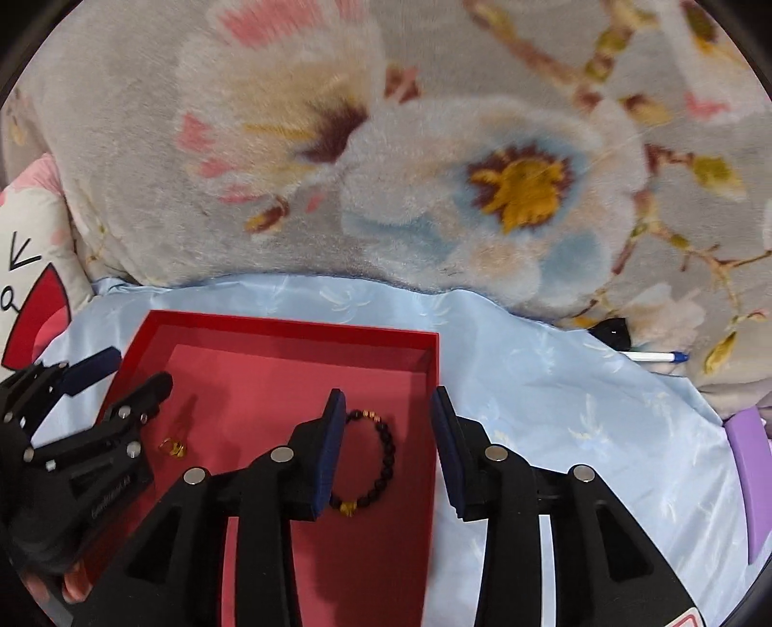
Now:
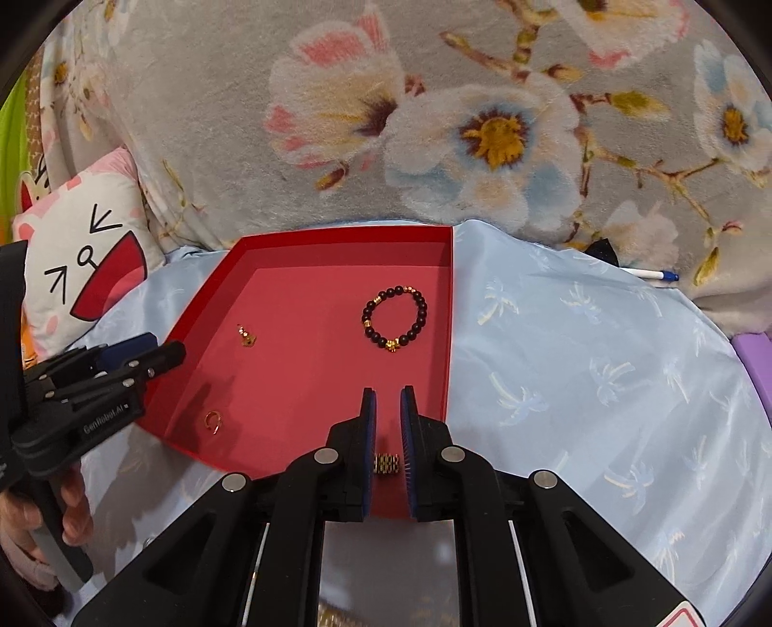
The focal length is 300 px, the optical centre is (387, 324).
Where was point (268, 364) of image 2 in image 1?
hidden
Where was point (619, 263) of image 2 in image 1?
[631, 346]
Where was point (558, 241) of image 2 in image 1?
[565, 316]
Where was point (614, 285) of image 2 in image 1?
[628, 395]
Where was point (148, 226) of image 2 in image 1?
[75, 249]
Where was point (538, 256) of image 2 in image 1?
[543, 347]
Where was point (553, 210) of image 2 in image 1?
[572, 286]
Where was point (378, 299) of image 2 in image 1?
hidden
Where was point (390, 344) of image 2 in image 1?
[345, 506]
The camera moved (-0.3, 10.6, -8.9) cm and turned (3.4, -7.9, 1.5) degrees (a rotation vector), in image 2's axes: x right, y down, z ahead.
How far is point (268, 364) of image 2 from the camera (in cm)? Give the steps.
In image 1: hidden, so can't triangulate
Depth by eye ~ 24.6 cm
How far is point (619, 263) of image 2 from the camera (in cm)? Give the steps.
In image 1: (631, 346)
Lens distortion: too large to triangulate
Depth by eye ~ 29.2 cm
